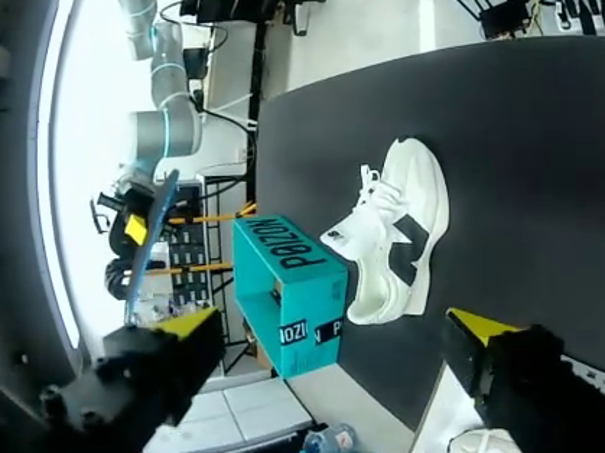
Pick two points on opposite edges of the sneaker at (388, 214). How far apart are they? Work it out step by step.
Actual size: about 28.4 cm
Edges: (358, 324), (410, 139)
Size in the image = sqrt((410 - 358)^2 + (324 - 139)^2) = 192 px
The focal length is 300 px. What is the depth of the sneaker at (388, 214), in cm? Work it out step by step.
Distance from the camera = focal length * actual size / size in the image = 300 * 28.4 / 192 = 44.4 cm
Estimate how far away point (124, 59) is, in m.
2.415
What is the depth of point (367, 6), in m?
1.632
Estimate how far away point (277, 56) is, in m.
2.870
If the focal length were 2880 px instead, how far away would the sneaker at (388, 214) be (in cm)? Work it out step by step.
Distance from the camera = focal length * actual size / size in the image = 2880 * 28.4 / 192 = 426.0 cm
